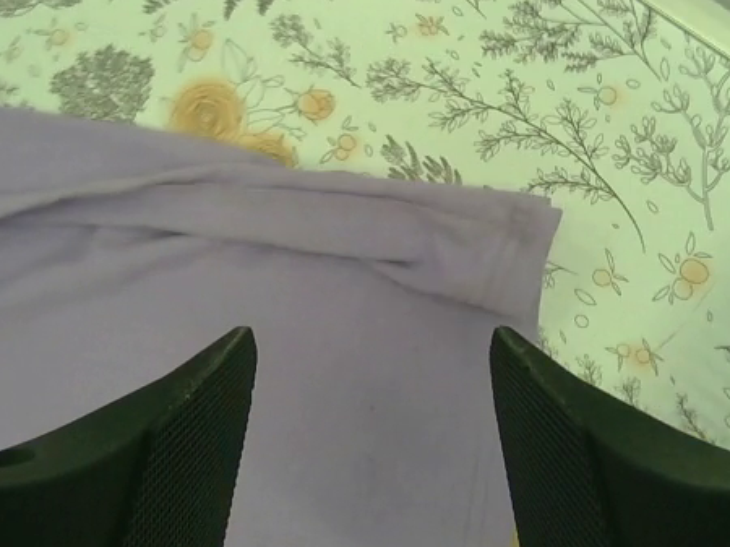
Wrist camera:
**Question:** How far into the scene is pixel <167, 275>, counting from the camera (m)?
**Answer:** 0.321 meters.

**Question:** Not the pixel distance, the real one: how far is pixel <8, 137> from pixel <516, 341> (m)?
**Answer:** 0.310 meters.

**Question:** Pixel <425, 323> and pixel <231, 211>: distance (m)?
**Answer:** 0.107 meters.

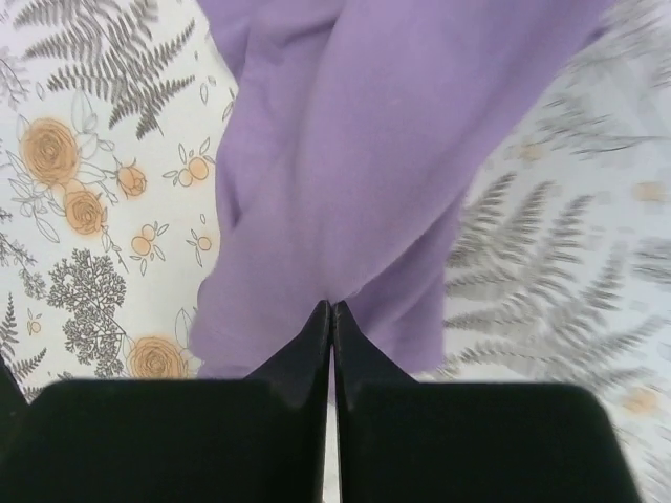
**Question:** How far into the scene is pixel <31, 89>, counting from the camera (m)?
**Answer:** 0.245 meters.

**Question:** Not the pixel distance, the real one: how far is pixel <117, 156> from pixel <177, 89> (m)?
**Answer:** 0.055 meters.

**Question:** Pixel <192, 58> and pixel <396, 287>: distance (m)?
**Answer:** 0.167 meters.

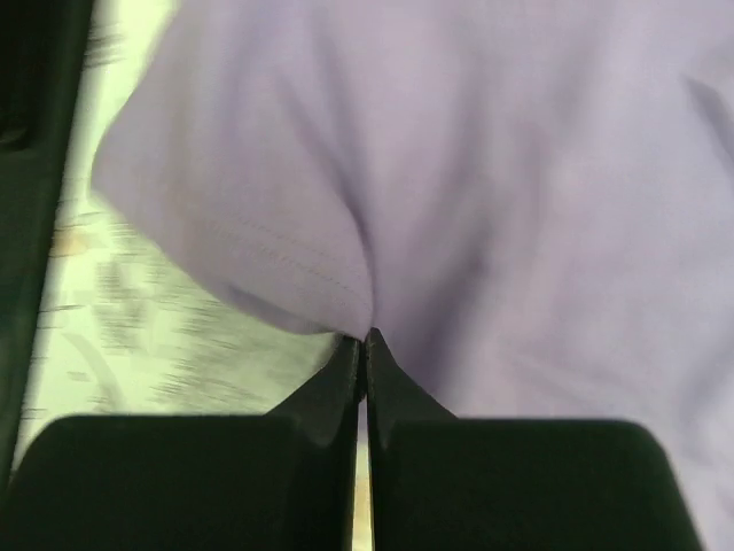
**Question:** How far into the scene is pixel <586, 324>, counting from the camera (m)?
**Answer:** 0.171 meters.

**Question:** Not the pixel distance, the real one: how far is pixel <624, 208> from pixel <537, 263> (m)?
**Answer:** 0.040 meters.

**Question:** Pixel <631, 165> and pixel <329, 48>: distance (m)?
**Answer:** 0.121 meters.

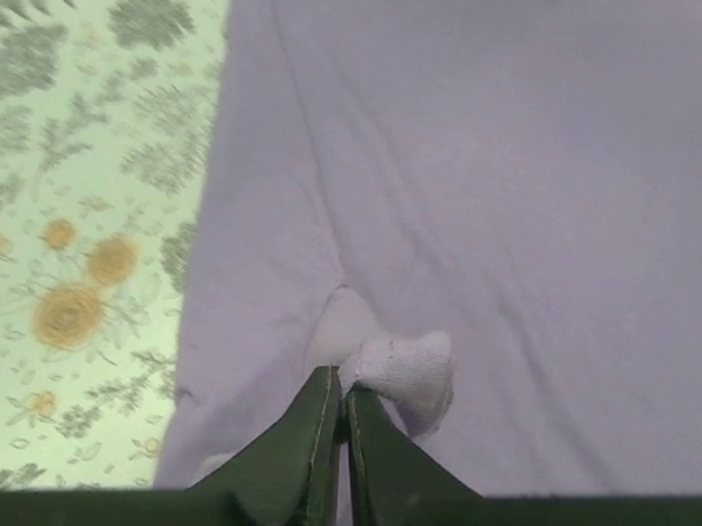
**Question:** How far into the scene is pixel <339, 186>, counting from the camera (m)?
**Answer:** 0.402 meters.

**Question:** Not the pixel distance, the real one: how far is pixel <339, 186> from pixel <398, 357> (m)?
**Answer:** 0.274 meters.

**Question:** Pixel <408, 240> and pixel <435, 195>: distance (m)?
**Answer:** 0.038 meters.

